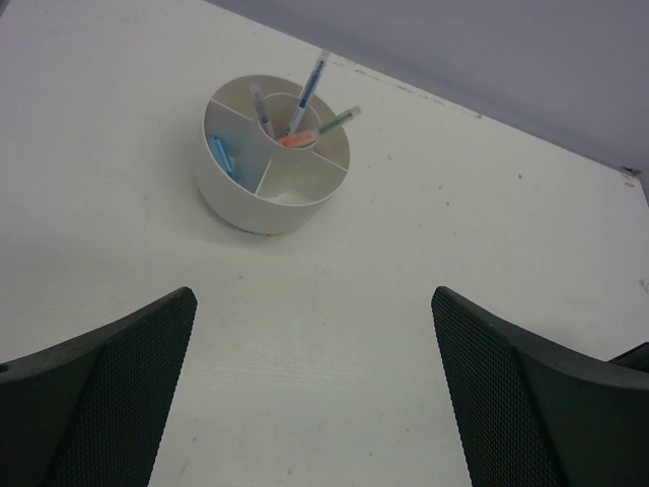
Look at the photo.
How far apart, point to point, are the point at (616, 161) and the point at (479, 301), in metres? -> Around 0.583 metres, point to point.
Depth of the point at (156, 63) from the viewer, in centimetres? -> Around 45.9 centimetres.
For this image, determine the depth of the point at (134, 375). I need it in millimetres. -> That's 102 millimetres.
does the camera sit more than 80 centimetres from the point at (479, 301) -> No
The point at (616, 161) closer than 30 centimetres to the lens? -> No
